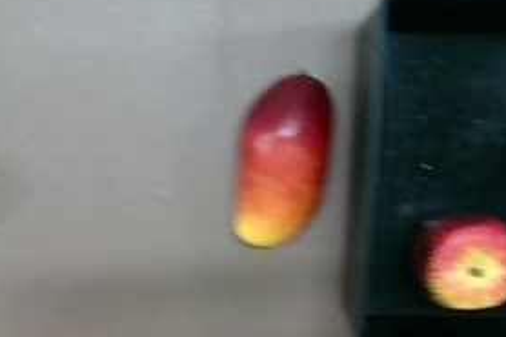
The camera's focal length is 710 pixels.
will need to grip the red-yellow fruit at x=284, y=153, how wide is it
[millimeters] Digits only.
57
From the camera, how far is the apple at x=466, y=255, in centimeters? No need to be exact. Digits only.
47
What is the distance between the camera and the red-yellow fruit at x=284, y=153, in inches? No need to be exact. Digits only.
18
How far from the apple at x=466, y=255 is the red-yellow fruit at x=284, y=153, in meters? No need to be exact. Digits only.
0.14
